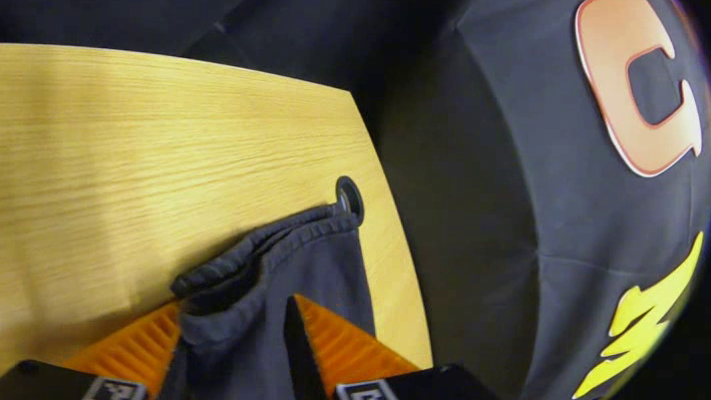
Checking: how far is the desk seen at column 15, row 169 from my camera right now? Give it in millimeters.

Depth: 68 mm.

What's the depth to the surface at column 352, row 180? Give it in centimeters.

The surface at column 352, row 180 sits about 34.0 cm away.

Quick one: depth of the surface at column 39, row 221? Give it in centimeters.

It's 7.5 cm away.

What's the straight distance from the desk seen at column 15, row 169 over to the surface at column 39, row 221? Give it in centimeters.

It's about 2.5 cm.

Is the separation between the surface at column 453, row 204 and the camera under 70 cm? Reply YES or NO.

YES

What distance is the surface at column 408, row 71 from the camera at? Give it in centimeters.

Close to 40.4 cm.

